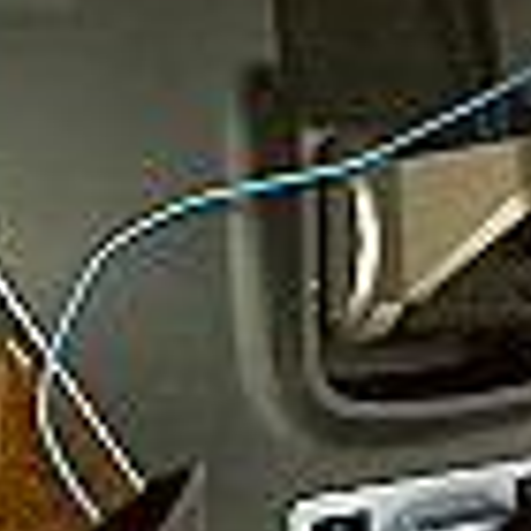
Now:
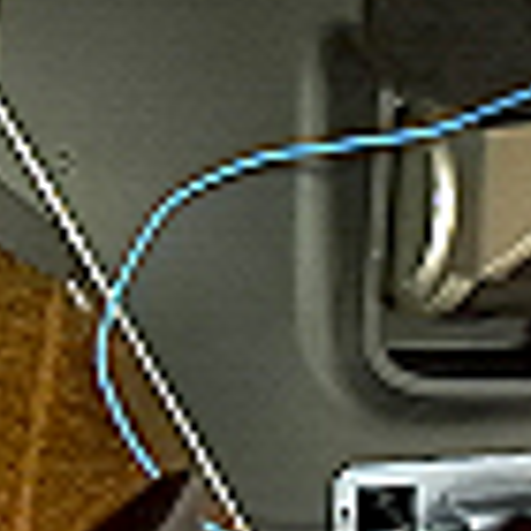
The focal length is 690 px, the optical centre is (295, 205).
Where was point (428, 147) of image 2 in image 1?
[350, 180]
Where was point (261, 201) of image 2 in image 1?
[194, 243]
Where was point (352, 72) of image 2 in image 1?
[273, 112]
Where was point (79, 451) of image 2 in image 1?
[34, 513]
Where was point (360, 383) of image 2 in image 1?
[305, 414]
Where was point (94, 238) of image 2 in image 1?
[28, 294]
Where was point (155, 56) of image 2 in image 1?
[79, 111]
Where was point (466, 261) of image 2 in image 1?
[393, 286]
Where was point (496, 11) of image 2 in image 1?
[409, 44]
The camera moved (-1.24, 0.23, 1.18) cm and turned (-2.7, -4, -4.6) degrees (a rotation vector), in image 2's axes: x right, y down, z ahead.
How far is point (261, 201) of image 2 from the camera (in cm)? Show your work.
Same point in image 1: (194, 243)
Lens distortion: small
With the camera's turn undone = (194, 243) rotated by (2.7, 4, 4.6) degrees = (241, 204)
Disparity in x = 241 − 261 = -20 px
Pixels from centre = 241 − 295 = -54 px
Depth = (focal length × move right − pixels from centre × move ahead) ÷ disparity = (690 × (-1.24) − (-54) × 1.18) ÷ (-20) = (-855.6 − (-63.72)) ÷ (-20) = -791.88 ÷ (-20) = 39.6 cm
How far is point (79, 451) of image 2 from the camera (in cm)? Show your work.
Same point in image 1: (34, 513)
Lens distortion: small
With the camera's turn undone = (34, 513) rotated by (2.7, 4, 4.6) degrees = (71, 449)
Disparity in x = 71 − 79 = -8 px, too small to triangulate
Estimated depth ≈ 67.2 cm
